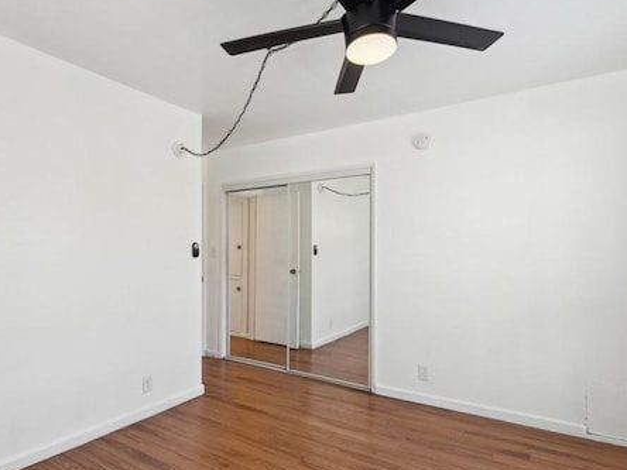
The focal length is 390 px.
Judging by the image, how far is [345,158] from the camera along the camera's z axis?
12.3 feet

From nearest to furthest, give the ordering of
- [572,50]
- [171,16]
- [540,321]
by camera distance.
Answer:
1. [171,16]
2. [572,50]
3. [540,321]

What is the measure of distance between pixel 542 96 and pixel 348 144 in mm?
1499

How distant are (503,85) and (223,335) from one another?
139 inches

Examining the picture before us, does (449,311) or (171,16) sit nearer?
(171,16)

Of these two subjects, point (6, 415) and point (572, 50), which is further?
point (572, 50)

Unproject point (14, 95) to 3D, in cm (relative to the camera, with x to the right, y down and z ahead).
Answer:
(-170, -79, 212)

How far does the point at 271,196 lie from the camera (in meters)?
4.37

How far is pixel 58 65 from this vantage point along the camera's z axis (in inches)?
92.0

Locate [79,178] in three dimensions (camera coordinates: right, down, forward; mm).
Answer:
(-1523, -365, 2433)

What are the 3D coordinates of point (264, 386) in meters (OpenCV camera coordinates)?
(-0.46, 1.41, 3.54)

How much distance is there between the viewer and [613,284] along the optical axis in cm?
276

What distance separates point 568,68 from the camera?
2.71 meters

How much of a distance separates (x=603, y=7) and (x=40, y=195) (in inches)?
122

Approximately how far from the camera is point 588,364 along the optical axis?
9.19 feet

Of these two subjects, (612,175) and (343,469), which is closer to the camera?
(343,469)

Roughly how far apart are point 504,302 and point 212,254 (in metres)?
2.99

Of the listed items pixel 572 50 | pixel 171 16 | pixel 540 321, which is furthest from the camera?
pixel 540 321

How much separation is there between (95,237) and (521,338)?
3.10 meters

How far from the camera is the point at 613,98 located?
9.20 feet

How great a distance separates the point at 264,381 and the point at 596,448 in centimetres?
250

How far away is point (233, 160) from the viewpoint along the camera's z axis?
4.42 m

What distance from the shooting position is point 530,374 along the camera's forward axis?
2.94m
